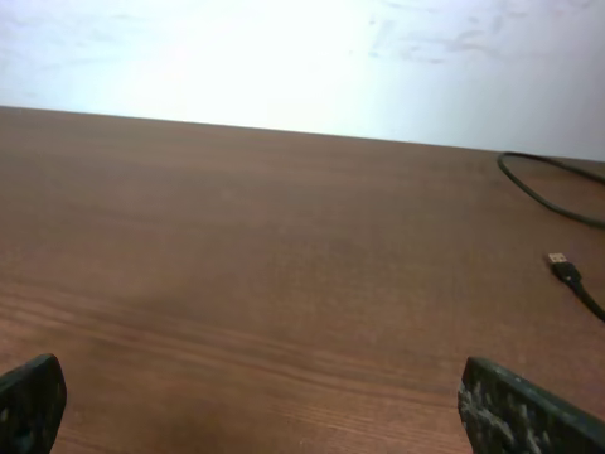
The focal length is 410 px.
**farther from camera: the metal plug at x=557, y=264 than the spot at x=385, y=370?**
yep

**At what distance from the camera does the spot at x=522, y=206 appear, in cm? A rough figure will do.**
48 centimetres

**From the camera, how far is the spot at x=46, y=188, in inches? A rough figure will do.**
18 inches

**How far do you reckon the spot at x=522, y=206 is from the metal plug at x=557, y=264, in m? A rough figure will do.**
0.11 metres

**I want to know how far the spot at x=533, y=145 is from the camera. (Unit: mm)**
596 millimetres

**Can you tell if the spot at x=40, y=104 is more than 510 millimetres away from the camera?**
yep

